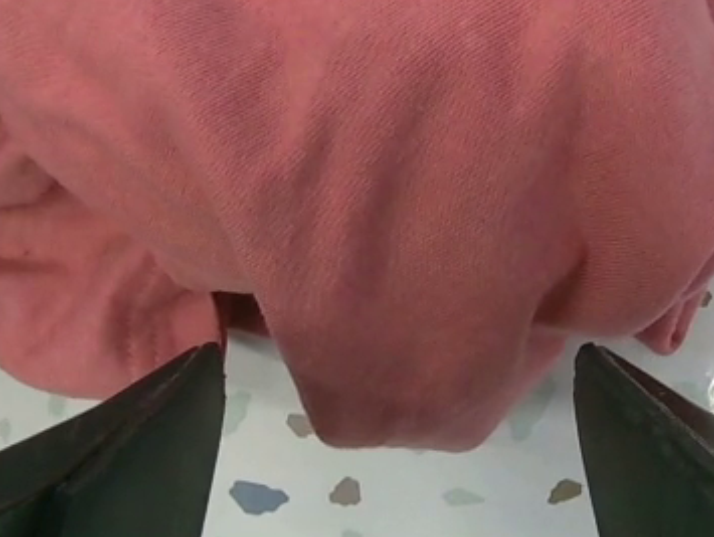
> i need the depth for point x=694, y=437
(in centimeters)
9.5cm
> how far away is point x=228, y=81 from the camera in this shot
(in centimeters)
12.8cm
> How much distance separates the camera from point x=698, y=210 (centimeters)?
11.8cm
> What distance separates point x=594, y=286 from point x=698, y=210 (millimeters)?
22mm
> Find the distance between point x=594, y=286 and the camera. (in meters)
0.132m
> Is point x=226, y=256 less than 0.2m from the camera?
Yes
